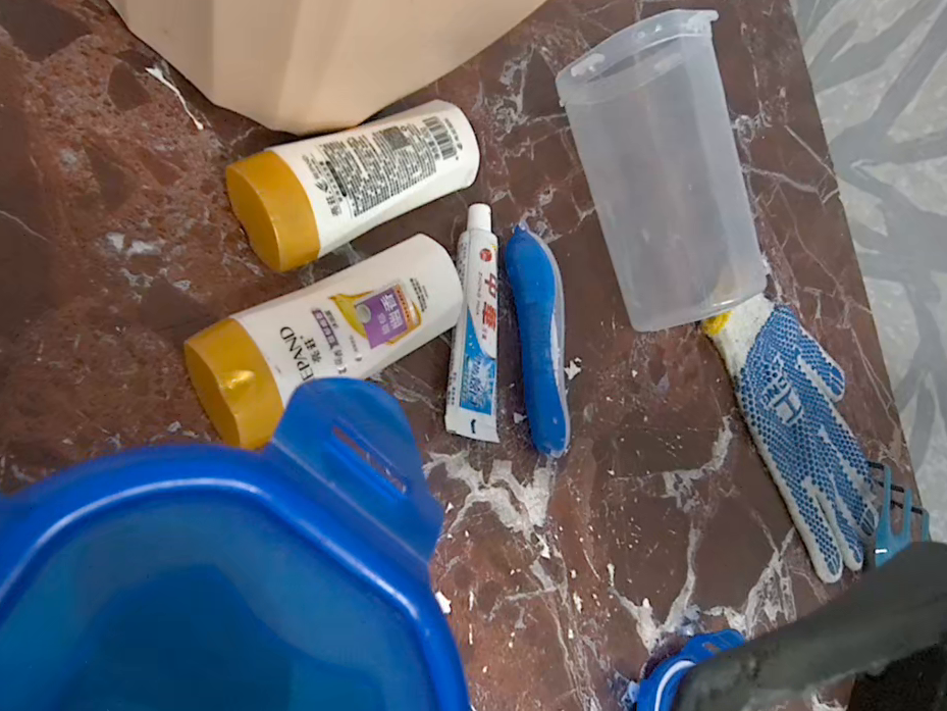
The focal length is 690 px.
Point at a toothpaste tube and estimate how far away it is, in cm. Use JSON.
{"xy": [476, 370], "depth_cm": 31.1}
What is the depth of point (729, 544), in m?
0.412
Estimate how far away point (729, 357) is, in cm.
44.5
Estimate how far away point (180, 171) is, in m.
0.259
